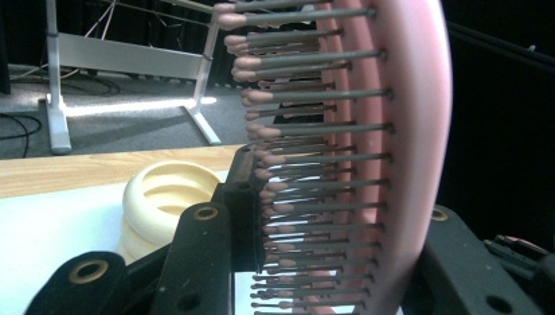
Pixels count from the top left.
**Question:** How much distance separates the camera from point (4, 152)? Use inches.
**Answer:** 44.7in.

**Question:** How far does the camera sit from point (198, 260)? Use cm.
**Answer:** 5.9cm.

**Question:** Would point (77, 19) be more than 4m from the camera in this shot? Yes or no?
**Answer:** No.

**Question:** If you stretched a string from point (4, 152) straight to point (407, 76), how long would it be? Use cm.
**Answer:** 154.2cm.

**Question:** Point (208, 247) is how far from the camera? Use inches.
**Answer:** 2.5in.

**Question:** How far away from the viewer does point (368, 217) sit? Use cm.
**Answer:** 6.6cm.

